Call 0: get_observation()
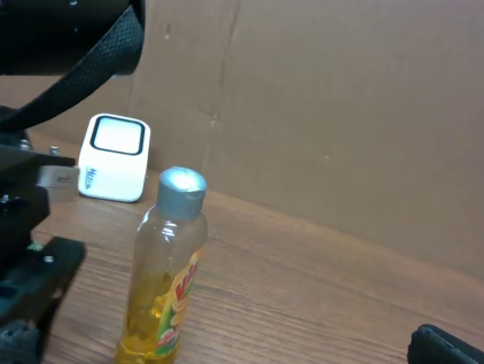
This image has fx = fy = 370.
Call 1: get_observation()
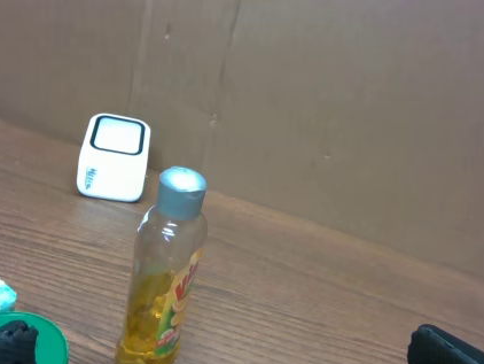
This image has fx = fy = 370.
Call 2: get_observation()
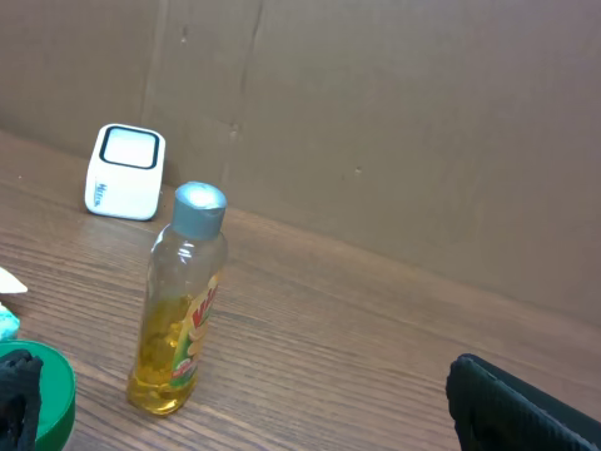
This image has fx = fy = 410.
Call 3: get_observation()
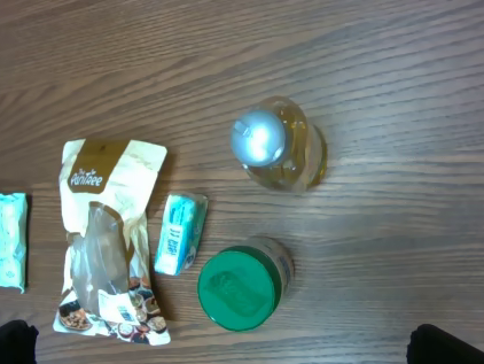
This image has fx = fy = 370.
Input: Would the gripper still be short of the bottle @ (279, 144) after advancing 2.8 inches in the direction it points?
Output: Yes.
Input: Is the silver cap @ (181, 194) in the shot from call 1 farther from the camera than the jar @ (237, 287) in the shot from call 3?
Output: No.
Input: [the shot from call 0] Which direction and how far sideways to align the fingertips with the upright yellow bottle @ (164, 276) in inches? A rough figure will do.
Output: Left: 2 inches.
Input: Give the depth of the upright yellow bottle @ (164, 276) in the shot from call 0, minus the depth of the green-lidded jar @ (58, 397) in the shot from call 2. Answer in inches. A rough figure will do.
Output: 2 inches.
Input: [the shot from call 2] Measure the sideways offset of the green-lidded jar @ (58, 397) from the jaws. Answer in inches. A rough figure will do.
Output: Left: 4 inches.
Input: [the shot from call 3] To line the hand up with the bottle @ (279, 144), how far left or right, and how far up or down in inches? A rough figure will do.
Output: Right: 1 inch, up: 1 inch.
